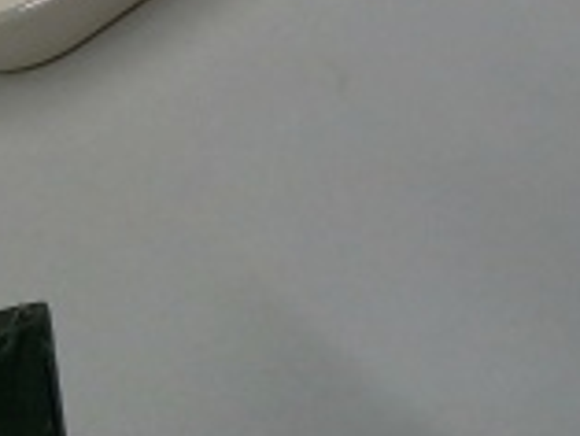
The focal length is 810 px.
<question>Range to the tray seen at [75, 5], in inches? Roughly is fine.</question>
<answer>7in.</answer>
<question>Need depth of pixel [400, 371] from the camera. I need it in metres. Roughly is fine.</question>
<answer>0.13m.</answer>
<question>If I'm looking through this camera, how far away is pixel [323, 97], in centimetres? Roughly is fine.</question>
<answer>17cm.</answer>
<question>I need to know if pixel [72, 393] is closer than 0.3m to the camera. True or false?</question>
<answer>True.</answer>
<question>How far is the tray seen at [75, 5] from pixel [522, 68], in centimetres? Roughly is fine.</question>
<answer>9cm.</answer>
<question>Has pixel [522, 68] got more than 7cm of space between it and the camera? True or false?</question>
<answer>True.</answer>
